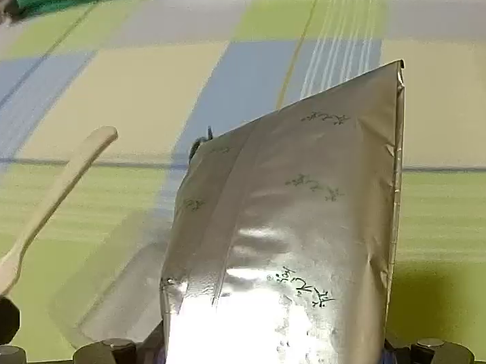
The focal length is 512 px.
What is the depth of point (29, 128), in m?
0.42
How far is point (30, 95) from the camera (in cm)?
46.6
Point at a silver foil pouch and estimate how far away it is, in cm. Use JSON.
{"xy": [293, 273], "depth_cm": 11.2}
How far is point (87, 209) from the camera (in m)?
0.34
